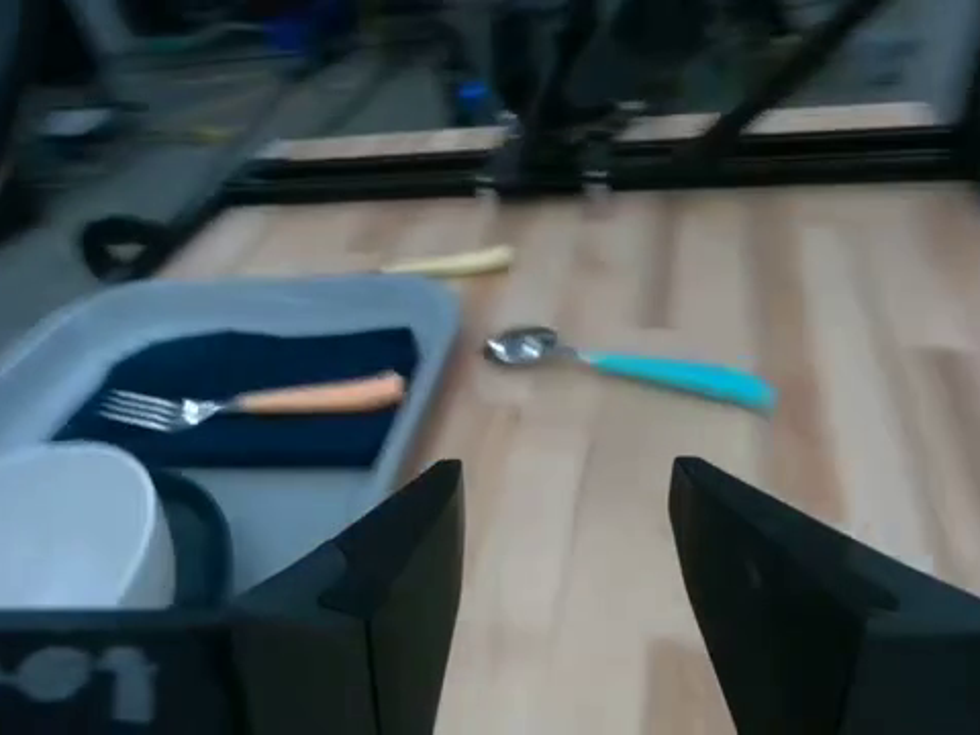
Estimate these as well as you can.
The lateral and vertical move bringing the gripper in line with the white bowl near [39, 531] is 0.233 m to the left and 0.119 m down.
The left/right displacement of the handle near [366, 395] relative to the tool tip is 0.104 m to the left.
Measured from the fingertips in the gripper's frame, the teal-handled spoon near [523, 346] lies 0.004 m to the left, 0.081 m down and 0.342 m forward.
